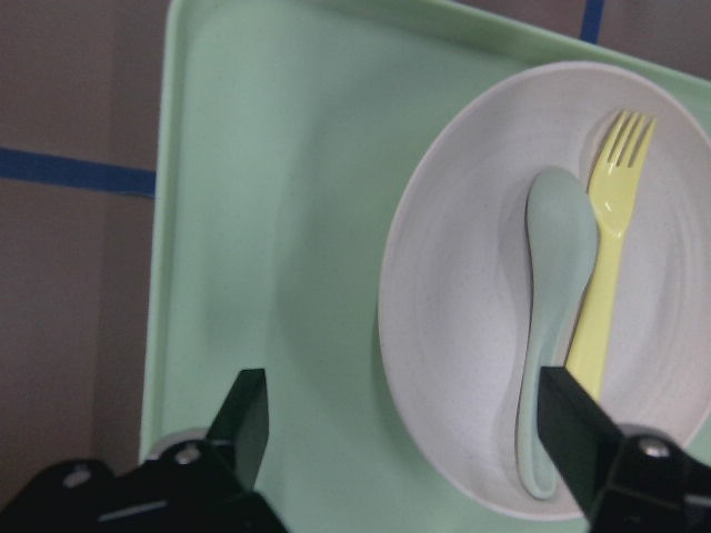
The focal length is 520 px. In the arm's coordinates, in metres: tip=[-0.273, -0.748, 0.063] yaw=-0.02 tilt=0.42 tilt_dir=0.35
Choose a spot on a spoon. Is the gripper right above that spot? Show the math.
Spoon: at (561, 224)
Where the gripper would land: (344, 353)
Error right in the image ≈ 0.092 m
Error up in the image ≈ 0.051 m
Image right, in the arm's axes = (cos(yaw), sin(yaw)) = (cos(-0.02), sin(-0.02)) = (1.000, -0.020)
Image up, in the arm's axes = (-sin(yaw), cos(yaw)) = (0.020, 1.000)
Move = error right × image right + error up × image up = 0.092 × (1.000, -0.020) + 0.051 × (0.020, 1.000) = (0.093, 0.049) m
New position = tip + move = (-0.273, -0.748) + (0.093, 0.049) = (-0.180, -0.699) m
Length of the move = √(0.093² + 0.049²) = 0.105 m
Lined up (within 0.02 m)? 0.105 ≥ 0.02, so no
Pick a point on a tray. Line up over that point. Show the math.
Tray: at (304, 108)
Where the gripper would land: (344, 353)
Error right in the image ≈ -0.015 m
Error up in the image ≈ 0.097 m
Image right, in the arm's axes = (cos(yaw), sin(yaw)) = (cos(-0.02), sin(-0.02)) = (1.000, -0.020)
Image up, in the arm's axes = (-sin(yaw), cos(yaw)) = (0.020, 1.000)
Move = error right × image right + error up × image up = -0.015 × (1.000, -0.020) + 0.097 × (0.020, 1.000) = (-0.013, 0.097) m
New position = tip + move = (-0.273, -0.748) + (-0.013, 0.097) = (-0.286, -0.651) m
Length of the move = √((-0.013)² + 0.097²) = 0.098 m
Already lined up (within 0.02 m)? 0.098 ≥ 0.02, so no
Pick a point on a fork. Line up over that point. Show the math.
Fork: at (623, 152)
Where the gripper would land: (344, 353)
Error right in the image ≈ 0.132 m
Error up in the image ≈ 0.085 m
Image right, in the arm's axes = (cos(yaw), sin(yaw)) = (cos(-0.02), sin(-0.02)) = (1.000, -0.020)
Image up, in the arm's axes = (-sin(yaw), cos(yaw)) = (0.020, 1.000)
Move = error right × image right + error up × image up = 0.132 × (1.000, -0.020) + 0.085 × (0.020, 1.000) = (0.134, 0.082) m
New position = tip + move = (-0.273, -0.748) + (0.134, 0.082) = (-0.139, -0.666) m
Length of the move = √(0.134² + 0.082²) = 0.157 m
Already lined up (within 0.02 m)? 0.157 ≥ 0.02, so no
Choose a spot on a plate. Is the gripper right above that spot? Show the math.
Plate: at (456, 274)
Where the gripper would land: (344, 353)
Error right in the image ≈ 0.049 m
Error up in the image ≈ 0.031 m
Image right, in the arm's axes = (cos(yaw), sin(yaw)) = (cos(-0.02), sin(-0.02)) = (1.000, -0.020)
Image up, in the arm's axes = (-sin(yaw), cos(yaw)) = (0.020, 1.000)
Move = error right × image right + error up × image up = 0.049 × (1.000, -0.020) + 0.031 × (0.020, 1.000) = (0.050, 0.030) m
New position = tip + move = (-0.273, -0.748) + (0.050, 0.030) = (-0.223, -0.718) m
Length of the move = √(0.050² + 0.030²) = 0.058 m
Lined up (within 0.02 m)? 0.058 ≥ 0.02, so no
